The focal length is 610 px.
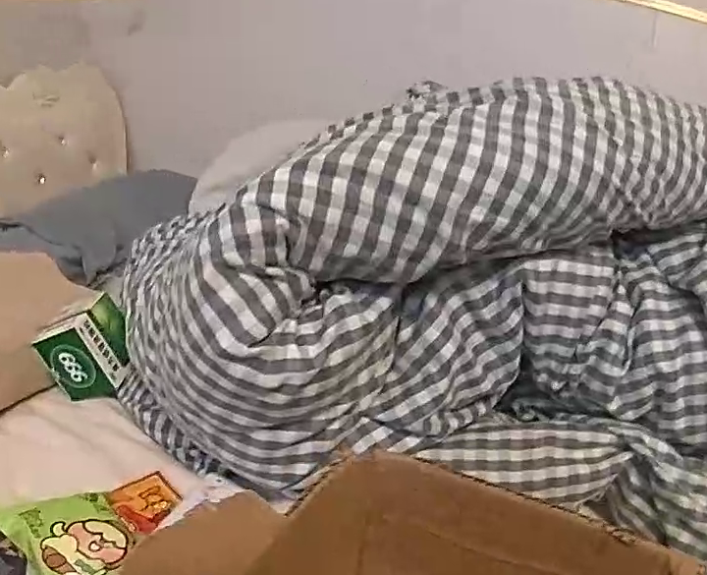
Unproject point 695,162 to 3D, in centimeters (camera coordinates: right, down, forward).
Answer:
(29.1, -12.2, 45.8)

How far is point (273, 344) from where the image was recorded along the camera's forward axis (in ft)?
1.254

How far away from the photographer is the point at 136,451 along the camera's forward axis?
0.562 metres

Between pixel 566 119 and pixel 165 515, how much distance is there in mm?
453

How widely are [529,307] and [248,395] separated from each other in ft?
0.769

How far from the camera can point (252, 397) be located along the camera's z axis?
391 mm

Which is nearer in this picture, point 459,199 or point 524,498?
point 524,498

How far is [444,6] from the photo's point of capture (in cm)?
121.2

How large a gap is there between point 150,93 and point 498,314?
1.299 metres

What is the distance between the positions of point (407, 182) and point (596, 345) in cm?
22.7

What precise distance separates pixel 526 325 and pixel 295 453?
0.703 feet

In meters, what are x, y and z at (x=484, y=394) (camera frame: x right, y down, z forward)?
(0.114, 0.090, 0.513)

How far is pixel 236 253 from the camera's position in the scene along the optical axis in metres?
0.371

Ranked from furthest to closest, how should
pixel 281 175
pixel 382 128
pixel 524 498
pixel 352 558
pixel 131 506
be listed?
pixel 131 506
pixel 382 128
pixel 281 175
pixel 352 558
pixel 524 498

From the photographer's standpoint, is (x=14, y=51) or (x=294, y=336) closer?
(x=294, y=336)

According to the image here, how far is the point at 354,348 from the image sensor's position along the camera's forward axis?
42.0 centimetres

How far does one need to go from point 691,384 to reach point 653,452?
0.068m

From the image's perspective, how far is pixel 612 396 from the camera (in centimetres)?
48.7

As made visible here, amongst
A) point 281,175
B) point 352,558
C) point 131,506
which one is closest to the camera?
point 352,558

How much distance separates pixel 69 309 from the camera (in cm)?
66.4

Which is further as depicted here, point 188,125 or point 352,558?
point 188,125

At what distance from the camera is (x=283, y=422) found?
0.419 meters

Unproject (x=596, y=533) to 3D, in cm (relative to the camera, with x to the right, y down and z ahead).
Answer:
(13.5, 12.7, 29.2)
